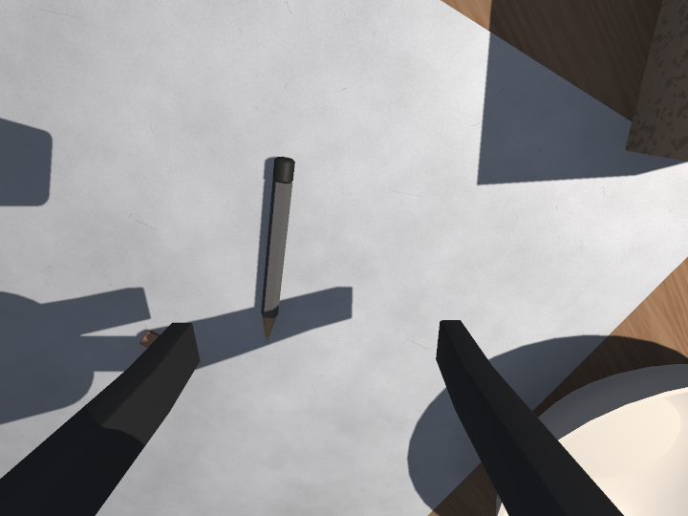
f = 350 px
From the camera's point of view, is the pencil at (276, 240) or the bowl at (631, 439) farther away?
The farther one is the bowl.
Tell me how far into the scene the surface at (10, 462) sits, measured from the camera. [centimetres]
Around 26 cm.
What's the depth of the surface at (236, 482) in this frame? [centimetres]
27 cm from the camera.
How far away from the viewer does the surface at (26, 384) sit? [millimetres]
I'd estimate 229 mm.
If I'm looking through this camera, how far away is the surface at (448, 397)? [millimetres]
I'd estimate 226 mm.
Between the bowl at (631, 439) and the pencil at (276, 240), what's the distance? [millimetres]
Roughly 266 mm in a straight line.
